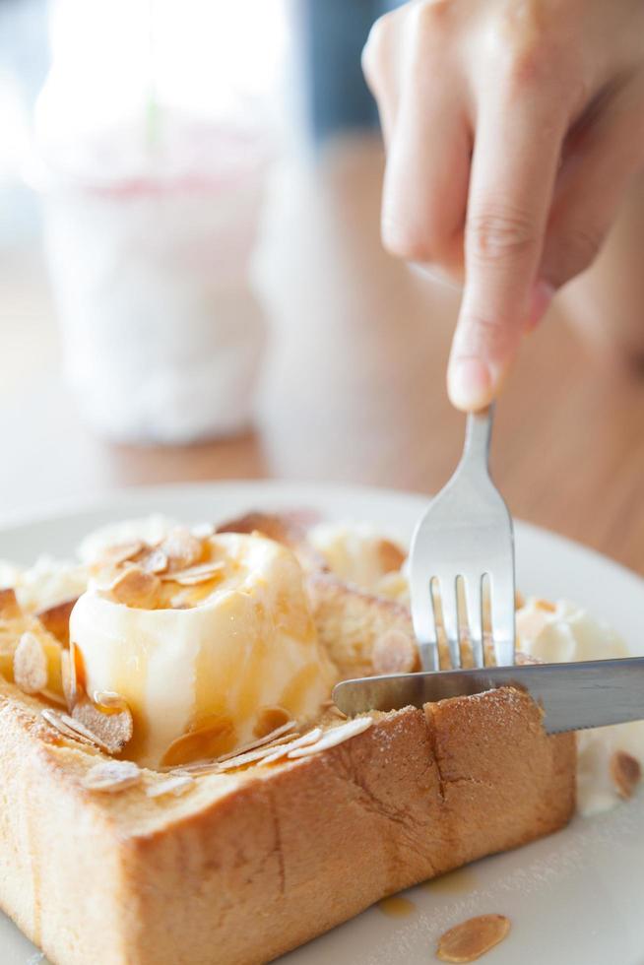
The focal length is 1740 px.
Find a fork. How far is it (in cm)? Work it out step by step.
Pixel: (464, 559)
Endpoints: (456, 668), (476, 414)
Size in pixels = √((476 − 456)² + (668 − 414)²) = 255 px
Real size ≈ 5.6 cm
Distance = focal length × real size ÷ size in pixels = 1740 × 5.6 ÷ 255 = 38.2 cm
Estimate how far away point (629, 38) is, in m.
0.441
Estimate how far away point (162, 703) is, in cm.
34.2
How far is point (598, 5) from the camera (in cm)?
43.7
